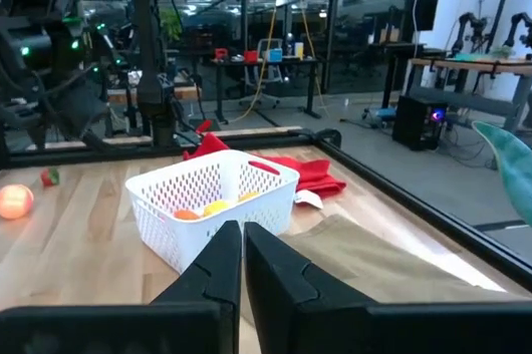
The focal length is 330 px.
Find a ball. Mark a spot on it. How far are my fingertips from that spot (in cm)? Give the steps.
Where the fingertips would meet: pixel (250, 235), depth: about 10.9 cm
Ball: pixel (13, 200), depth: about 49.5 cm
Ahead = object depth - fingertip depth = 49.5 - 10.9 = 38.6 cm
Right of the fingertips: about -32.4 cm
Down from the fingertips: about 1.3 cm
Distance = sqrt(ahead^2 + right^2 + down^2) = sqrt(38.6^2 + (-32.4)^2 + 1.3^2) = 50.4 cm
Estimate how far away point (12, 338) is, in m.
0.035
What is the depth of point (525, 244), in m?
1.772
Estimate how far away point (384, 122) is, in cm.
386.2
